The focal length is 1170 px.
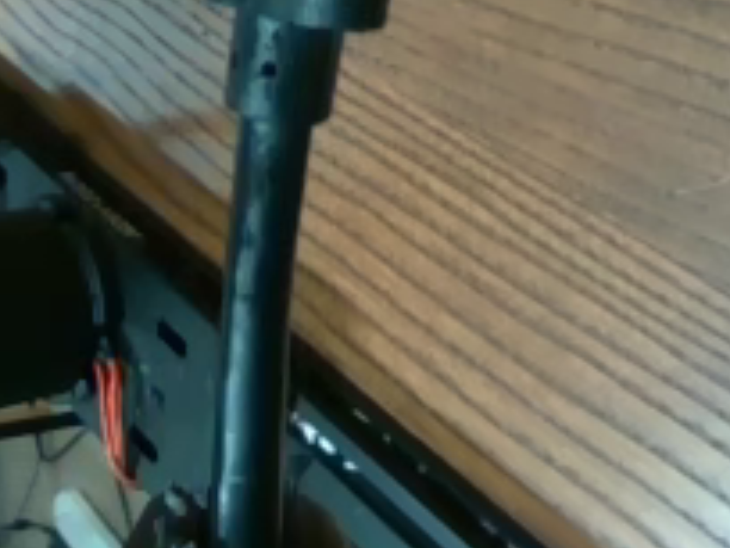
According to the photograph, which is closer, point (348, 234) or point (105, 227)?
point (348, 234)

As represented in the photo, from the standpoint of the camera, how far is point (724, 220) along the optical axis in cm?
25.8

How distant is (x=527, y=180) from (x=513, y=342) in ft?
0.14

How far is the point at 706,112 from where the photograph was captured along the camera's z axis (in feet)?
0.84

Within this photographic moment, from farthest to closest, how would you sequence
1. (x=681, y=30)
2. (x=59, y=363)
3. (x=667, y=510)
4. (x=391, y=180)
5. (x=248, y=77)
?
(x=59, y=363) → (x=391, y=180) → (x=667, y=510) → (x=681, y=30) → (x=248, y=77)

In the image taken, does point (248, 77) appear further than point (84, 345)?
No

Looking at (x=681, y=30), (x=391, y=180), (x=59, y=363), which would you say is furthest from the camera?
(x=59, y=363)

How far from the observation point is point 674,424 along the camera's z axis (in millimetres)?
276

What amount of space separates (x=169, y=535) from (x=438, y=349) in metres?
0.24

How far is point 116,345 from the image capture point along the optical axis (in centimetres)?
37.6

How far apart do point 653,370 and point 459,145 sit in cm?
7.4

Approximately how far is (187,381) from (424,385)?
0.08 meters

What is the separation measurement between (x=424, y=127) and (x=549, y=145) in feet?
0.13

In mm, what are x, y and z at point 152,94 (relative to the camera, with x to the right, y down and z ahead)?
(-74, -62, 392)

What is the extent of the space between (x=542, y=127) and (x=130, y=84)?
6.75 inches

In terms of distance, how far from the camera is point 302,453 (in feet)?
1.12

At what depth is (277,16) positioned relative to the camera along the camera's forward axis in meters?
0.08

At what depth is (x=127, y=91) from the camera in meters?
0.40

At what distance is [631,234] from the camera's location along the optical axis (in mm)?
274

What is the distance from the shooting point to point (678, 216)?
266mm

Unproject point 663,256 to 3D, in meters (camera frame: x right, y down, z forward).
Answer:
(0.067, -0.005, 0.269)

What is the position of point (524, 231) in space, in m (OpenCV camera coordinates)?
(0.039, -0.011, 0.295)

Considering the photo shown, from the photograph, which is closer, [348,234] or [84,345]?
[348,234]
